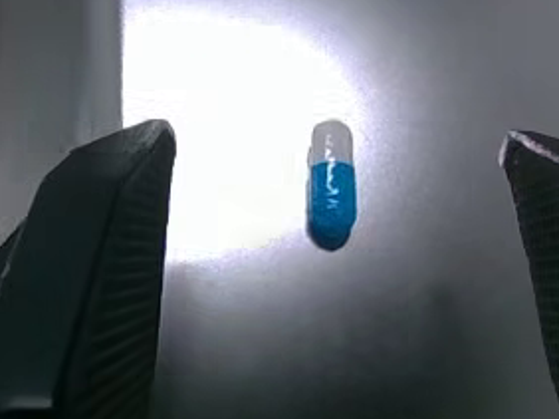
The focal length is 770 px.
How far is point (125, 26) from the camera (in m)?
0.14
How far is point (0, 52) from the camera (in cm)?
12.0
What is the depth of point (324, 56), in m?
0.14
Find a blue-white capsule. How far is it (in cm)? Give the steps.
Position in the image: (328, 191)
Opposite edges: (331, 120), (331, 251)
Apparent span = 251 - 120 = 131 px
Actual span ~ 2.3 cm
Depth = focal length * actual span / apparent span = 770 * 2.3 / 131 = 13.5 cm
